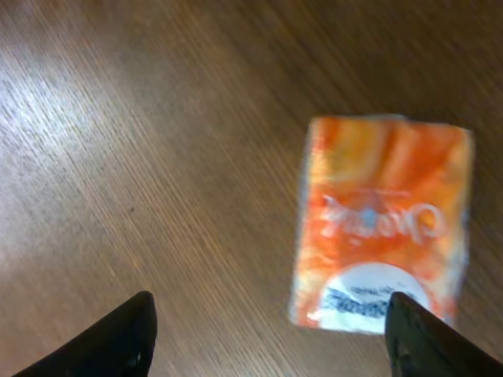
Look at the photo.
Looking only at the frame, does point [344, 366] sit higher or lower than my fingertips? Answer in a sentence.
In the frame, point [344, 366] appears lower than the fingertips.
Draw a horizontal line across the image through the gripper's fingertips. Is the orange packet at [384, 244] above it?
Yes.
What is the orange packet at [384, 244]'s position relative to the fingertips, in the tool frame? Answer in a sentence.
Relative to the gripper's fingertips, the orange packet at [384, 244] is positioned 4.0cm right, 0.5cm up and 2.6cm forward.
